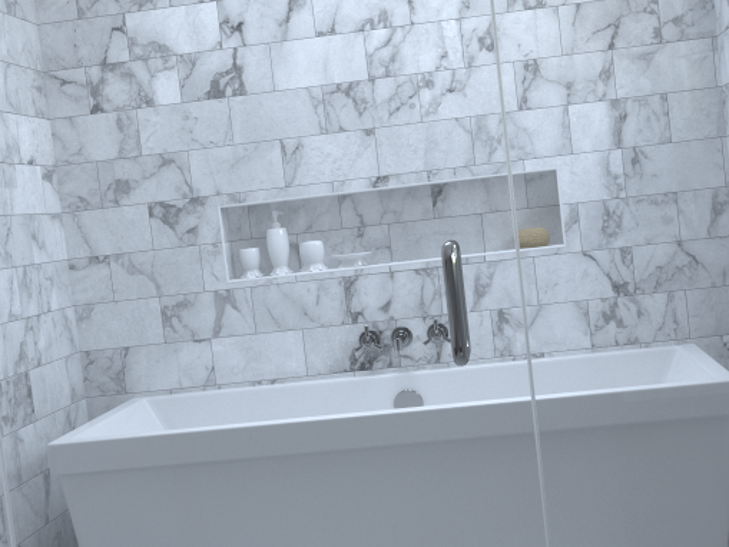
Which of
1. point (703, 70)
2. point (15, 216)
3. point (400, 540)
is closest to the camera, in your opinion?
point (400, 540)

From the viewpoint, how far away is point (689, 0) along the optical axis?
6407mm

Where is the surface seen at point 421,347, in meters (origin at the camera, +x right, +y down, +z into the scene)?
(0.26, 0.34, 5.84)

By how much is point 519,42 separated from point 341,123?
0.98m

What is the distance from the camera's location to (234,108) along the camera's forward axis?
630 centimetres

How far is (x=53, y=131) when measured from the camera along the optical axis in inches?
252

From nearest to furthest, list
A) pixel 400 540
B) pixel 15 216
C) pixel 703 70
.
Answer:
pixel 400 540, pixel 15 216, pixel 703 70

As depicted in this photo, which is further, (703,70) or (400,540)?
(703,70)

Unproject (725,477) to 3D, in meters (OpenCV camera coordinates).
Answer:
(1.44, 0.81, 5.04)

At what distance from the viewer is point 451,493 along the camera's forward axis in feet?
16.1

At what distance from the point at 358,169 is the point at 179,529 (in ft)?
6.62

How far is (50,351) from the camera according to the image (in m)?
5.83

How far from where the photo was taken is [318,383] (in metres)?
5.77

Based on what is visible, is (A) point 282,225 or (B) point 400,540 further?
(A) point 282,225

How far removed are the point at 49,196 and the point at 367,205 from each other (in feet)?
5.09

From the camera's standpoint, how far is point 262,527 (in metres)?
4.93

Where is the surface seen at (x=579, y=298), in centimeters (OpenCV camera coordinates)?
(100, 12, 591)

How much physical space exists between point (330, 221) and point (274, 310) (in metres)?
0.54

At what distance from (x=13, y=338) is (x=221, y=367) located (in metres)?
0.94

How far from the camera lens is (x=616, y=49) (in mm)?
6325

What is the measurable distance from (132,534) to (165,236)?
164 cm

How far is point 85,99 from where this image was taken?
643 cm

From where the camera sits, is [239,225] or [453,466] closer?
[453,466]
